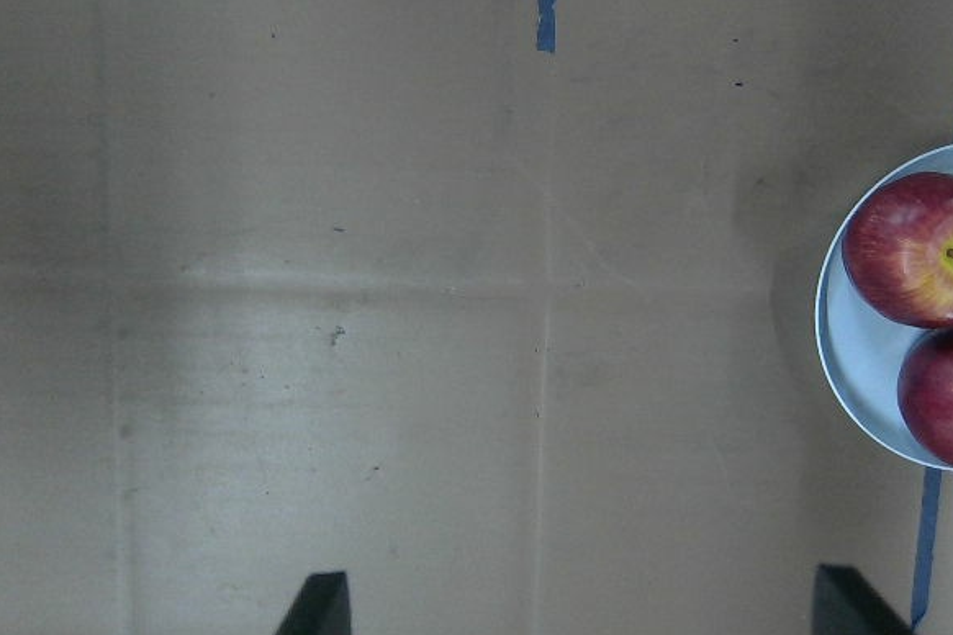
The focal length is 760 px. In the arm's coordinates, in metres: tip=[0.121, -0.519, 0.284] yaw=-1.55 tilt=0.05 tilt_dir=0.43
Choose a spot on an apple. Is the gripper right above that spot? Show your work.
Apple: pixel (930, 246)
Going straight down, the gripper lands at: (553, 389)
Offset right in the image ≈ 0.178 m
Offset up in the image ≈ 0.078 m
Image right, in the arm's axes = (cos(yaw), sin(yaw)) = (cos(-1.55), sin(-1.55)) = (0.021, -1.000)
Image up, in the arm's axes = (-sin(yaw), cos(yaw)) = (1.000, 0.021)
Move = offset right * image right + offset up * image up = 0.178 * (0.021, -1.000) + 0.078 * (1.000, 0.021) = (0.082, -0.176) m
Target = tip + move = (0.121, -0.519) + (0.082, -0.176) = (0.203, -0.695) m
Distance to move = sqrt(0.082^2 + (-0.176)^2) = 0.194 m
Lined up (within 0.02 m)? 0.194 >= 0.02, so no
